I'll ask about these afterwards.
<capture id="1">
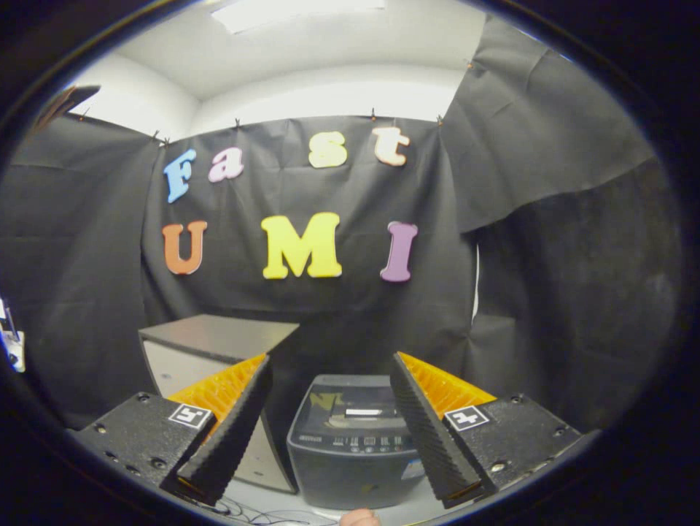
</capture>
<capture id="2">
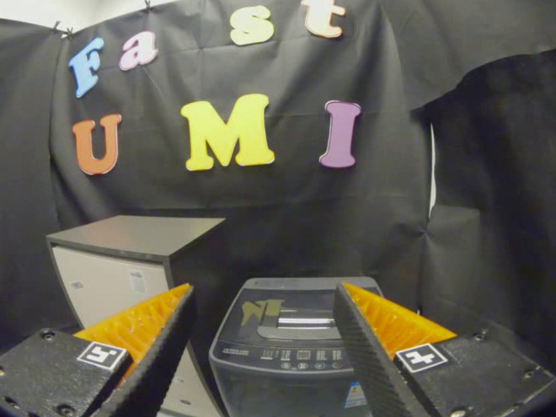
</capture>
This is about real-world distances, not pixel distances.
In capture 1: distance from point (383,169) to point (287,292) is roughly 0.795 m
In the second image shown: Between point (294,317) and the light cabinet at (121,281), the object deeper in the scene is point (294,317).
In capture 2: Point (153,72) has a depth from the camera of 0.958 m.
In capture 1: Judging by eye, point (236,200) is 1.022 m from the camera.
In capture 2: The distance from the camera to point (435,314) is 0.804 m.
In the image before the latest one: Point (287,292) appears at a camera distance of 1.035 m.
